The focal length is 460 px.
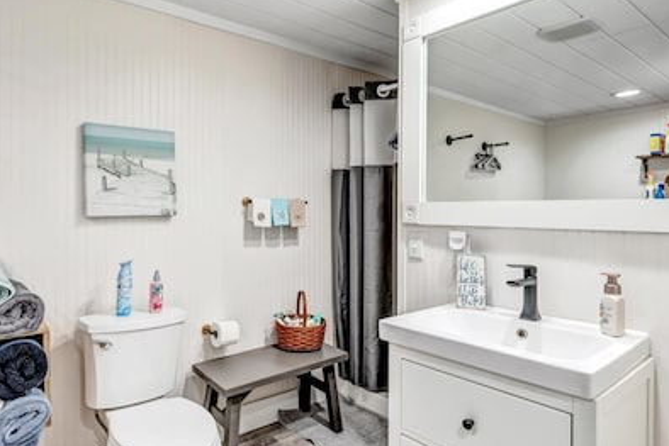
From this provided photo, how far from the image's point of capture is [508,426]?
1280 mm

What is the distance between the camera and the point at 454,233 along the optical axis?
1.92 m

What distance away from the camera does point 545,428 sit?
121 cm

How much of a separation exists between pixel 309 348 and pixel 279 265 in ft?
1.62

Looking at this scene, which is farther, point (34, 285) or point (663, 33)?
point (34, 285)

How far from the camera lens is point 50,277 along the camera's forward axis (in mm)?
1830

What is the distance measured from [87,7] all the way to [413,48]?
4.67ft

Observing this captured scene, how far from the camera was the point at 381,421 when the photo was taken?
264cm

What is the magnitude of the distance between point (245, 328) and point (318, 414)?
68cm

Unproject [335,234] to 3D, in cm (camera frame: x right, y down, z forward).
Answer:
(-1, 7, 292)

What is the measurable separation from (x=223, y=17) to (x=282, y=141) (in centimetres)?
72

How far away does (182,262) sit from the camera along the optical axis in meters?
2.23

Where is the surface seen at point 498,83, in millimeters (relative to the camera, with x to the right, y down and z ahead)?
(632, -547, 1870)

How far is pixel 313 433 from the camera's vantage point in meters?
2.47

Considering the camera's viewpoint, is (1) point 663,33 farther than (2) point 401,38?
No

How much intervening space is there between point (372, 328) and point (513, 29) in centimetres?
168

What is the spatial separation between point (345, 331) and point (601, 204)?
5.72 feet

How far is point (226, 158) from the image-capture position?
240 centimetres

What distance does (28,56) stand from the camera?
177 centimetres

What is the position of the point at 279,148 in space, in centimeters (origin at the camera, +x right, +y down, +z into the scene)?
(-33, -43, 263)

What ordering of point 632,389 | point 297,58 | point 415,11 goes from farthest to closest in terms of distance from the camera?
point 297,58, point 415,11, point 632,389

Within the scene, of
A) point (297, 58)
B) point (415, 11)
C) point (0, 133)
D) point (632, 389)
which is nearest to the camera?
point (632, 389)

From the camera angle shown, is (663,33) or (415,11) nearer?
(663,33)
